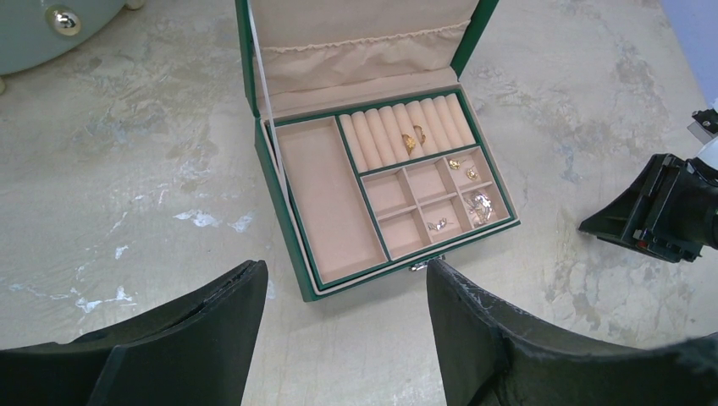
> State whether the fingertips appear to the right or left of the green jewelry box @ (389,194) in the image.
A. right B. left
B.
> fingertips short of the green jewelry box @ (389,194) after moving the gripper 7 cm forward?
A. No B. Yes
B.
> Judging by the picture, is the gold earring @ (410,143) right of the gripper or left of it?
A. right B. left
A.
